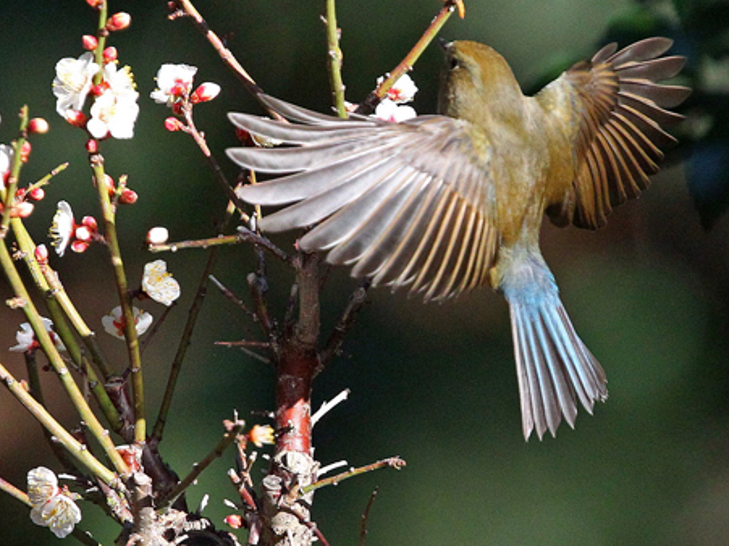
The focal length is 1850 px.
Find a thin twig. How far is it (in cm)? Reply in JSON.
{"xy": [353, 474], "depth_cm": 52.9}
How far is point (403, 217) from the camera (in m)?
0.572
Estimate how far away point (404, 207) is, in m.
0.573
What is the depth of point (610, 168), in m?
0.701
